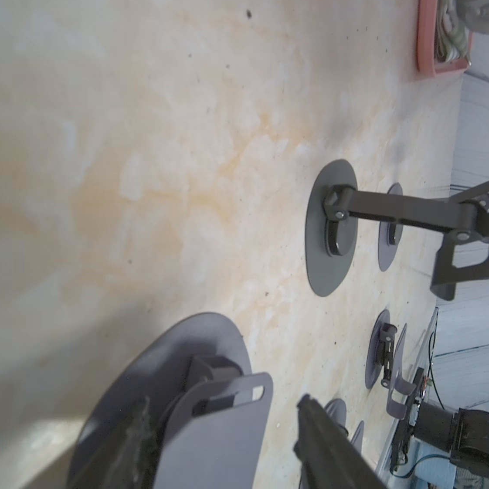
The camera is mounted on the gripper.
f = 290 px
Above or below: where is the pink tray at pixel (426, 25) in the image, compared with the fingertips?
above
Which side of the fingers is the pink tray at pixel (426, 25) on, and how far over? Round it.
right by 0.19 metres
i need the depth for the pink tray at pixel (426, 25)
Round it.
about 0.27 metres
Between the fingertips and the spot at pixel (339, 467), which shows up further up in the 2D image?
the fingertips
